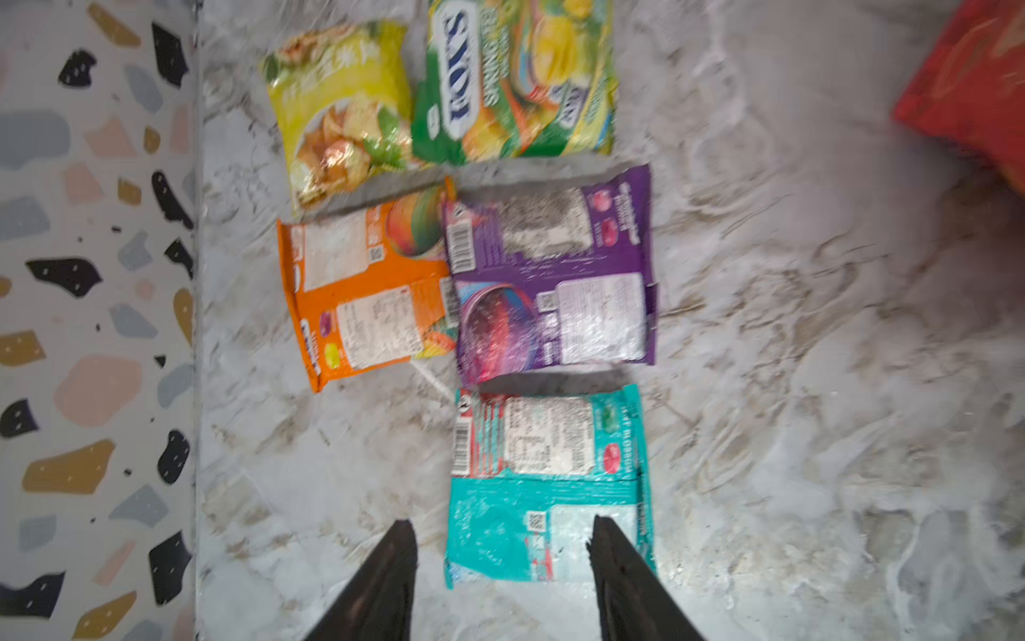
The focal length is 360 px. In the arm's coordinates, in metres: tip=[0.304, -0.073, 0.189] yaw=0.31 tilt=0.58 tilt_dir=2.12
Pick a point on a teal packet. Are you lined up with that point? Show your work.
Teal packet: at (532, 500)
Spot straight below the gripper: (540, 435)
Error right in the picture ≈ -0.005 m
Error up in the picture ≈ -0.039 m
Picture right, in the arm's axes = (cos(yaw), sin(yaw)) = (cos(0.31), sin(0.31)) = (0.952, 0.305)
Picture up, in the arm's axes = (-sin(yaw), cos(yaw)) = (-0.305, 0.952)
Move = error right * picture right + error up * picture up = -0.005 * (0.952, 0.305) + (-0.039) * (-0.305, 0.952) = (0.007, -0.039) m
Goal = tip + move = (0.304, -0.073) + (0.007, -0.039) = (0.311, -0.112) m
Distance to move = sqrt(0.007^2 + (-0.039)^2) = 0.040 m
Lined up (within 0.02 m)? 0.040 >= 0.02, so no
